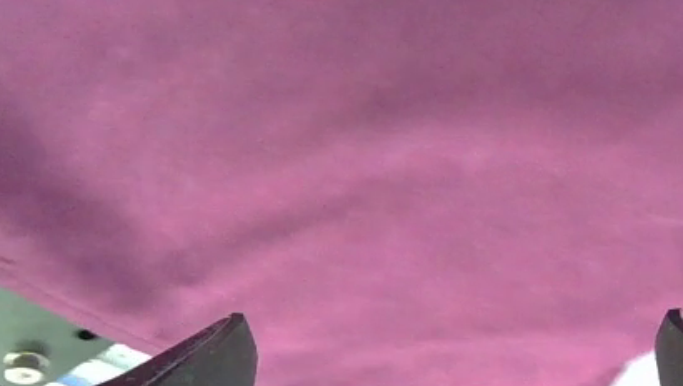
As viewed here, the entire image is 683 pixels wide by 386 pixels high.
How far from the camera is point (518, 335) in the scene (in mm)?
256

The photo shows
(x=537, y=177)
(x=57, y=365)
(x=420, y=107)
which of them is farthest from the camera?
(x=57, y=365)

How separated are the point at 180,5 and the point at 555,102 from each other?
0.090 meters

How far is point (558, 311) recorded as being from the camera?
24.9 cm

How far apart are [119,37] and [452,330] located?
0.484 feet

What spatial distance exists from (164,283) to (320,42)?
9.0cm

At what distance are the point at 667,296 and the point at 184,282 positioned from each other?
0.561ft

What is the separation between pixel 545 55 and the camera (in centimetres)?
16.6

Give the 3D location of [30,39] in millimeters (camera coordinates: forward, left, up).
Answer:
(152, 59, 29)

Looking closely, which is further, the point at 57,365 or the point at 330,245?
the point at 57,365

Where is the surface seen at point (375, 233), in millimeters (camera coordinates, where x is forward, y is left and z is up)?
(205, -10, -12)

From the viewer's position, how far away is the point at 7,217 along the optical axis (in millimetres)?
185

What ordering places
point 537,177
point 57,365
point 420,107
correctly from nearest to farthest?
point 420,107
point 537,177
point 57,365

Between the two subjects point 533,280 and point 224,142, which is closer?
point 224,142

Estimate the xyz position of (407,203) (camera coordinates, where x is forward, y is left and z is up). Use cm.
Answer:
(19.8, -1.8, -0.3)

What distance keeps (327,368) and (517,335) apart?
0.070 meters

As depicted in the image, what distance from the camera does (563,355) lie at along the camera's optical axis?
10.70 inches

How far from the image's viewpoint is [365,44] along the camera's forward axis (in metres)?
0.160

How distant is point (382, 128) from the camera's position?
0.582ft

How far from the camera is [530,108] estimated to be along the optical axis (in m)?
0.178

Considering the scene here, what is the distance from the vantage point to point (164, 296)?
21.5 centimetres
